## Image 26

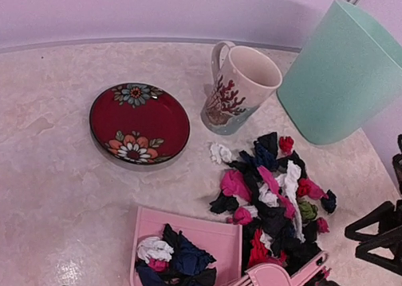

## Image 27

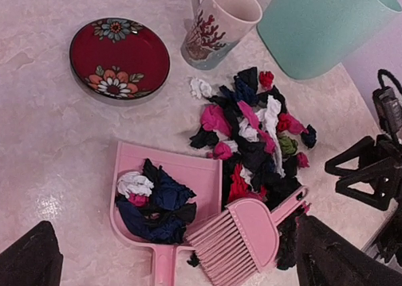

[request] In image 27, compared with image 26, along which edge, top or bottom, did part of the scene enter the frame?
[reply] bottom
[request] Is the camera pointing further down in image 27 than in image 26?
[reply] yes
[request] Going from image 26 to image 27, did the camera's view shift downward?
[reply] yes
